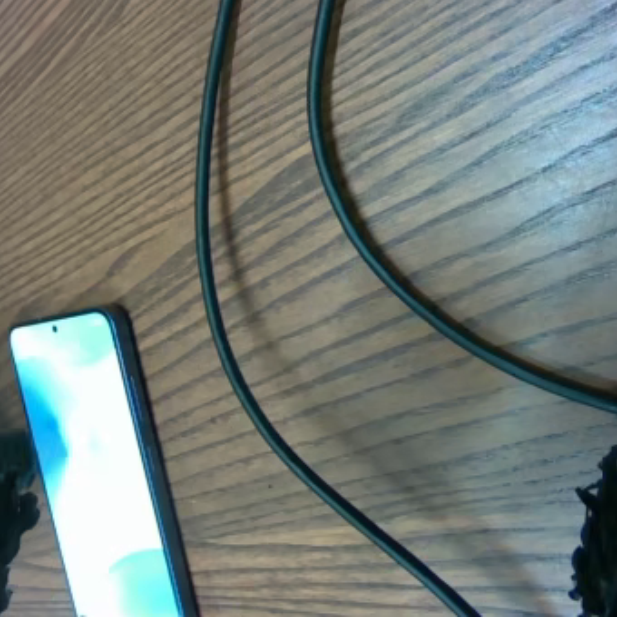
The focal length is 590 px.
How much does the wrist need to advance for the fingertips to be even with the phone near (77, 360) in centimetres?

14 cm

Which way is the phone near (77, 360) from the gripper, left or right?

Left

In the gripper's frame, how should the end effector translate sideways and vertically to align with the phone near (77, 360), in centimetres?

Left: 10 cm / down: 6 cm

